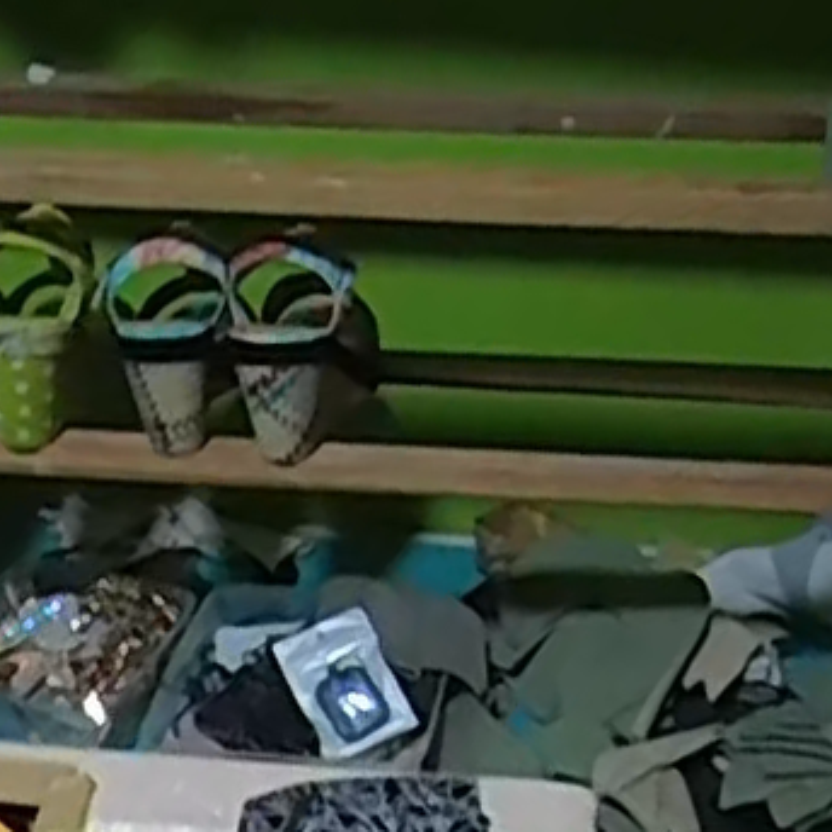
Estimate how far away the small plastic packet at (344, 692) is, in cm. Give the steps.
Endpoints: (316, 622), (375, 747)
True span ~ 9.7 cm
Span in pixels = sqrt((375 - 316)**2 + (747 - 622)**2) = 138 px
Focal length ~ 1420 px
Distance from the camera = focal length * true span / span in pixels = 1420 * 9.7 / 138 = 99.8 cm
